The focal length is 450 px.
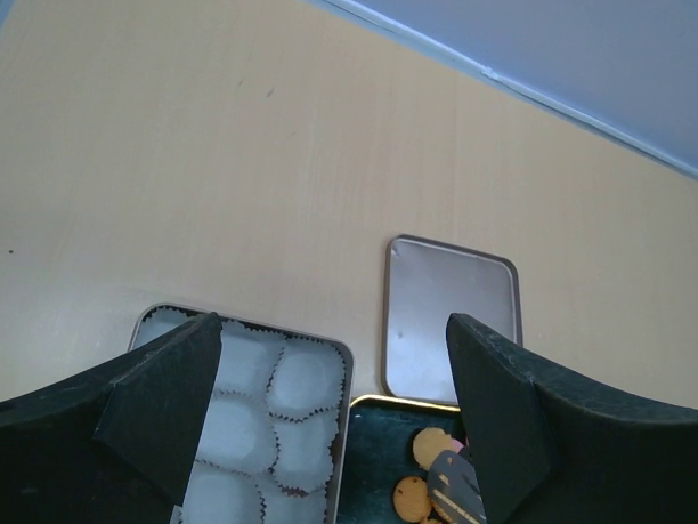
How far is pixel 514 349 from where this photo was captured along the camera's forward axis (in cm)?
10.6

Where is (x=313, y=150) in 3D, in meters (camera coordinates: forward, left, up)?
(0.507, 0.040, 0.126)

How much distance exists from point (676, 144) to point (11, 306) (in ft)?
3.286

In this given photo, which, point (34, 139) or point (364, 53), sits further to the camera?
point (364, 53)

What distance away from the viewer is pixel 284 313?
436 millimetres

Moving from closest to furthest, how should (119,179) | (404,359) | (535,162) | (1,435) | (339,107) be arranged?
(1,435) < (119,179) < (404,359) < (339,107) < (535,162)

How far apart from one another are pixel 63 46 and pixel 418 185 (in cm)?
39.6

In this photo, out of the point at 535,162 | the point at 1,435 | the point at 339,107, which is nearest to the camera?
the point at 1,435

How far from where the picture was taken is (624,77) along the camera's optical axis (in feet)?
2.222

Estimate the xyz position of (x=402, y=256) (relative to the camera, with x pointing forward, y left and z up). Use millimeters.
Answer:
(508, -60, 6)

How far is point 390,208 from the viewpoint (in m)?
0.524

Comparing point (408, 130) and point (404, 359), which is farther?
point (408, 130)

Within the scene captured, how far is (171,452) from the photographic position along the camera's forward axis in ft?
0.360

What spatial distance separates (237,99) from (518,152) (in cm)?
39.9

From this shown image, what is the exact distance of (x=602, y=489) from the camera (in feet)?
0.200

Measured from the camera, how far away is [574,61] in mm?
661

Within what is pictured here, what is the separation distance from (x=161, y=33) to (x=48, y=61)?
0.114 metres

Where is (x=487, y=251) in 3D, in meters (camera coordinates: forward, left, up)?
(0.563, -0.175, 0.013)

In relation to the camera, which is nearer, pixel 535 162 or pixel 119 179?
pixel 119 179

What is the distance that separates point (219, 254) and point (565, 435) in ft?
1.289

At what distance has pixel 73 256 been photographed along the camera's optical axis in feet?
1.240

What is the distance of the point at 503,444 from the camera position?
0.099m

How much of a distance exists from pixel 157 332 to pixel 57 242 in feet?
0.379
